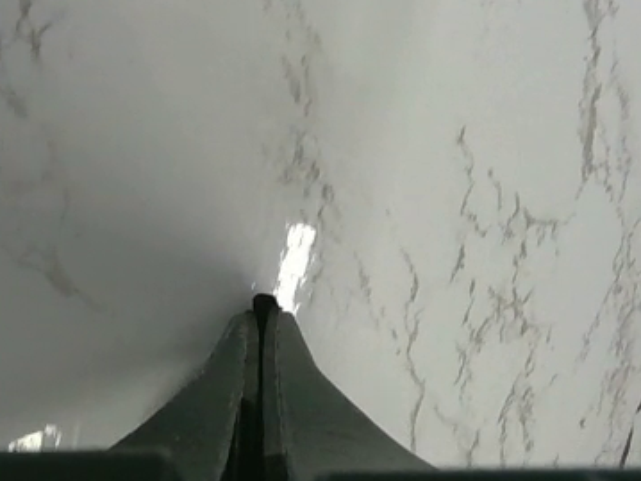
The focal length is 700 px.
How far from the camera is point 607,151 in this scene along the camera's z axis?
213 millimetres

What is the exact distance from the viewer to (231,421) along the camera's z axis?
0.087 meters

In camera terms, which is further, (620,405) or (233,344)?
(620,405)

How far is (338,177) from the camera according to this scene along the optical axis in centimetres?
15.8

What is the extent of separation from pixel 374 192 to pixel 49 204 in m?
0.075

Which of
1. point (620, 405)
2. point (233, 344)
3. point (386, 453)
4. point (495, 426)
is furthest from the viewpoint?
point (620, 405)

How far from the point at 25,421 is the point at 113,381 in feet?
0.059

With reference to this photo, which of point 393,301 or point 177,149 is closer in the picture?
point 177,149

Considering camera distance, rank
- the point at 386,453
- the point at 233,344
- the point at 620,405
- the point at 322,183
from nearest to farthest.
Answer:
1. the point at 386,453
2. the point at 233,344
3. the point at 322,183
4. the point at 620,405

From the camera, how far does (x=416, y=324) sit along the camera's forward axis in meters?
0.185

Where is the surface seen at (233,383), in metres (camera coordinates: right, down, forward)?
(-0.013, 0.021, 0.101)

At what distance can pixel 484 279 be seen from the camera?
197mm

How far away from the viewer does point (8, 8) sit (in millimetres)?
109

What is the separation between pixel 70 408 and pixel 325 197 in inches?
2.75

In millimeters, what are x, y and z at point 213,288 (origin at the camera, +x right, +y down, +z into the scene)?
(-23, 10, 146)

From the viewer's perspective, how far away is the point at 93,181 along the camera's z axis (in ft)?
0.411

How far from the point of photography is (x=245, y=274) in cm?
15.0

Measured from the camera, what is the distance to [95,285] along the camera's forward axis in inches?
5.15

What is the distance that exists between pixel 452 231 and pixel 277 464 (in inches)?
4.74

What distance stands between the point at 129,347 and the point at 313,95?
0.064m

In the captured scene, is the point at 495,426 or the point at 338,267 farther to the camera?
the point at 495,426

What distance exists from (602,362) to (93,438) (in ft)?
0.580

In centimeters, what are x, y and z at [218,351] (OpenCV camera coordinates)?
(-1.7, 1.9, 11.8)
